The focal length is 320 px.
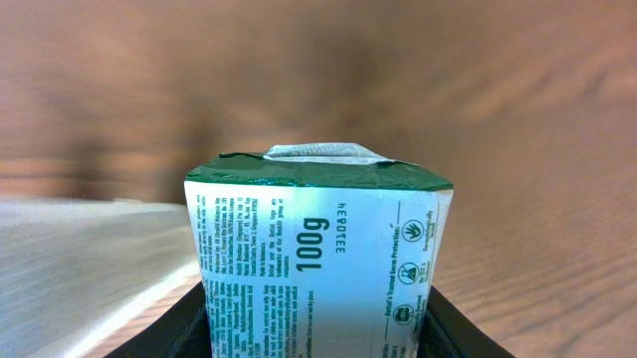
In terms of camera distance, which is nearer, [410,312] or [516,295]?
[410,312]

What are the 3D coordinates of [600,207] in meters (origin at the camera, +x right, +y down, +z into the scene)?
(0.218, 0.023, 0.244)

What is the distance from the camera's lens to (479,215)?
0.24m

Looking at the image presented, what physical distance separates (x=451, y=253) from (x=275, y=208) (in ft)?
0.71

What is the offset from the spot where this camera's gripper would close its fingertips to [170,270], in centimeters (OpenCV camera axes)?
(-11.0, 3.6, 14.9)

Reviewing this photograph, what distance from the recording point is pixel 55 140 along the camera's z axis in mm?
255

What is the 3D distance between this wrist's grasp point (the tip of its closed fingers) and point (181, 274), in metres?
0.18

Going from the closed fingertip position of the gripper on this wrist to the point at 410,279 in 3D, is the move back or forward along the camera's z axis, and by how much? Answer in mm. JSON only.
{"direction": "back", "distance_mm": 30}

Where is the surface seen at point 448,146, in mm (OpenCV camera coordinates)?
(103, -24, 250)

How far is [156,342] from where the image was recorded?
0.195 feet

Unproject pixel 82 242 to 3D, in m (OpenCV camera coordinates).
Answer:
(-0.180, 0.050, 0.247)

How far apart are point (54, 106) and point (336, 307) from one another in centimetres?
29.9

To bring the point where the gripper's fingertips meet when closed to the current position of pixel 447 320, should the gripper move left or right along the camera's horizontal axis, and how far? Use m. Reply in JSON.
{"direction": "right", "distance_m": 0.027}

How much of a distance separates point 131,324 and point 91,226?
0.268 ft

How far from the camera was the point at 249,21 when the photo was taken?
262mm

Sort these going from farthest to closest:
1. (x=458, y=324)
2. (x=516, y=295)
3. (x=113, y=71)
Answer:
1. (x=113, y=71)
2. (x=516, y=295)
3. (x=458, y=324)

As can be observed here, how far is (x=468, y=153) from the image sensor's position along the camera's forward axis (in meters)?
0.25

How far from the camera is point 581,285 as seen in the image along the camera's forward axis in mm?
239

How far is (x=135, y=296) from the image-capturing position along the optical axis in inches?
9.54

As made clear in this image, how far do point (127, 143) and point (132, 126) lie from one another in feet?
0.05

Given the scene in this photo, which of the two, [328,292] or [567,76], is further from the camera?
[567,76]

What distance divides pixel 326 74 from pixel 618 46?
0.23m

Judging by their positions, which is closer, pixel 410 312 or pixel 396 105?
pixel 410 312

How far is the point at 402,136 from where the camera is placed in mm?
252

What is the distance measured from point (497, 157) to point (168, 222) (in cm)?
25.9

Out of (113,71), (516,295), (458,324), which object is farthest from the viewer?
(113,71)

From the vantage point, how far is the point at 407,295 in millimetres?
65
